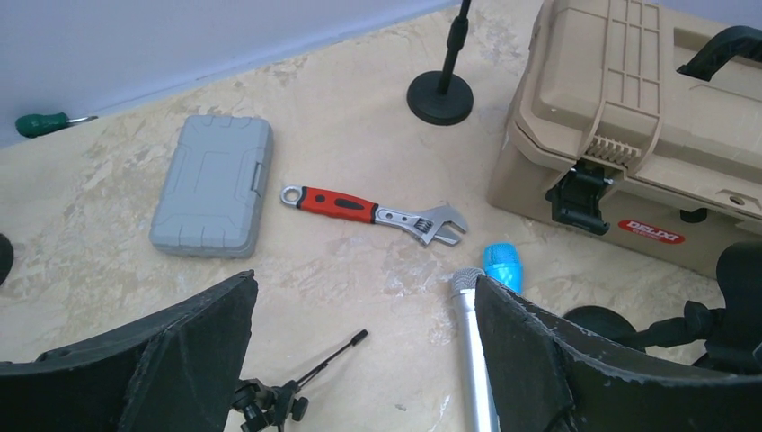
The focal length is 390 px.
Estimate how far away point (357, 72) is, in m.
0.654
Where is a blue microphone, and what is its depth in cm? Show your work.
Location: (503, 269)
Opposite edges: (484, 268), (522, 268)
Apparent size = 522 - 484 = 38 px
True size ≈ 4.5 cm
Distance from the camera = focal length * true size / apparent size = 390 * 4.5 / 38 = 46.2 cm
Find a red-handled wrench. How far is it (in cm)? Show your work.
Location: (329, 202)
Opposite edges: (291, 206), (466, 229)
Apparent size = sqrt((466 - 291)^2 + (229 - 206)^2) = 177 px
True size ≈ 23.9 cm
Distance from the camera = focal length * true size / apparent size = 390 * 23.9 / 177 = 52.7 cm
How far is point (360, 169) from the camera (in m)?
0.566
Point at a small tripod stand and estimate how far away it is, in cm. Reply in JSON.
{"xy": [265, 404], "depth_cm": 27.1}
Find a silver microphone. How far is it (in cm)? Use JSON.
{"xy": [480, 404], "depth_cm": 40.9}
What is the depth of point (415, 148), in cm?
59.1
